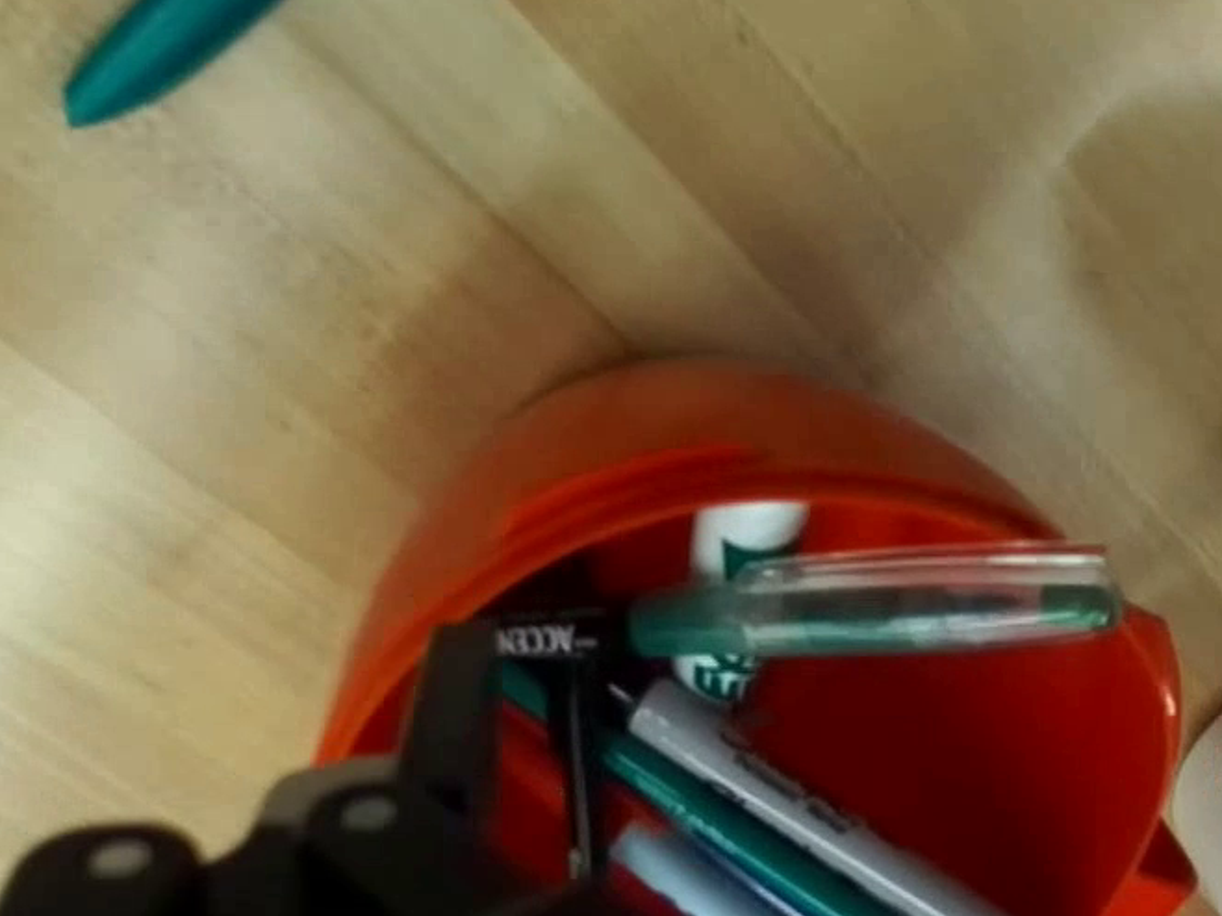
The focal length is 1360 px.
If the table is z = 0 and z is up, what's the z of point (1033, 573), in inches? 3.5 inches
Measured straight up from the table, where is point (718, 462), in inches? 2.9 inches
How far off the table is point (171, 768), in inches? 0.0 inches
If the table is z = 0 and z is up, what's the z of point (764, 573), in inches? 2.5 inches
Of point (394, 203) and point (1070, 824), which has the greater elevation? point (1070, 824)
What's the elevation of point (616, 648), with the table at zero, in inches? 1.9 inches
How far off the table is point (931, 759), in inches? 2.0 inches
